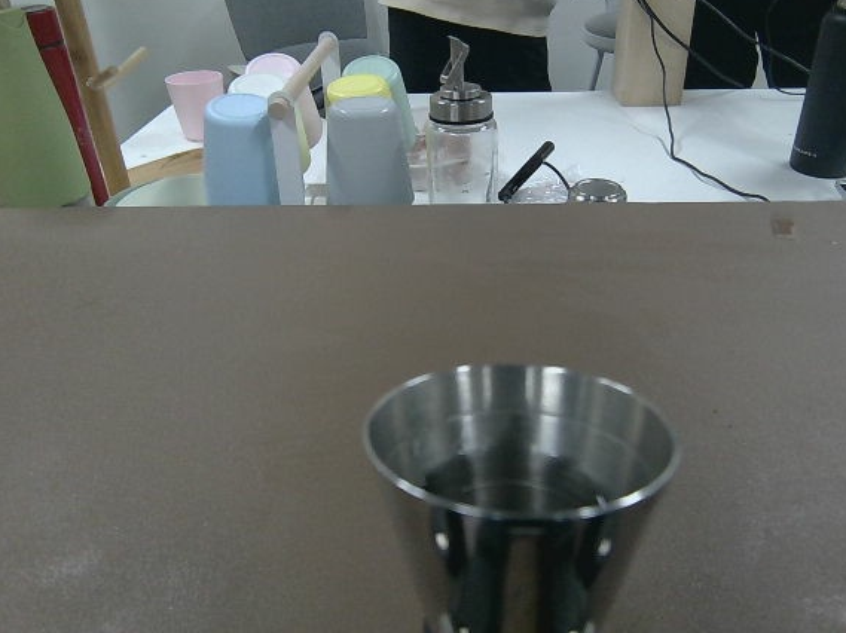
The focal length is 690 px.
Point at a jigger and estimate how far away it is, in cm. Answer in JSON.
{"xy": [527, 473], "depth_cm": 22.8}
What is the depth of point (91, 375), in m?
0.346
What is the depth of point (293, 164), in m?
0.534
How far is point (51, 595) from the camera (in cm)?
23.9
